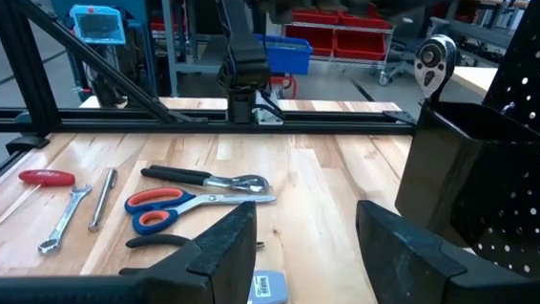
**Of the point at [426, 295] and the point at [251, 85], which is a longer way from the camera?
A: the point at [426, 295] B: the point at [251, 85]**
B

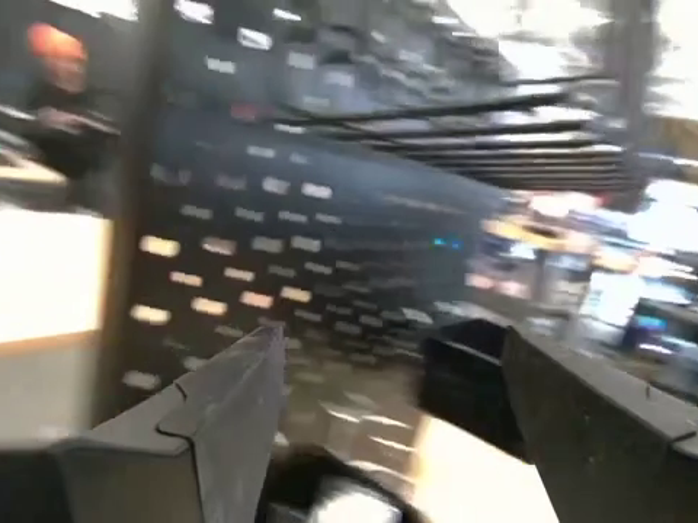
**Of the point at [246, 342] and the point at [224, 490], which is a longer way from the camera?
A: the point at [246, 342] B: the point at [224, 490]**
A

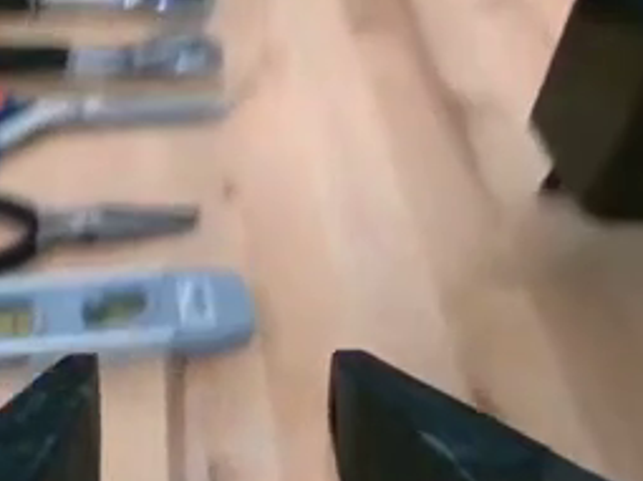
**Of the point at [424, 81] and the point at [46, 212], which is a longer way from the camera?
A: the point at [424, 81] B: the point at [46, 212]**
A

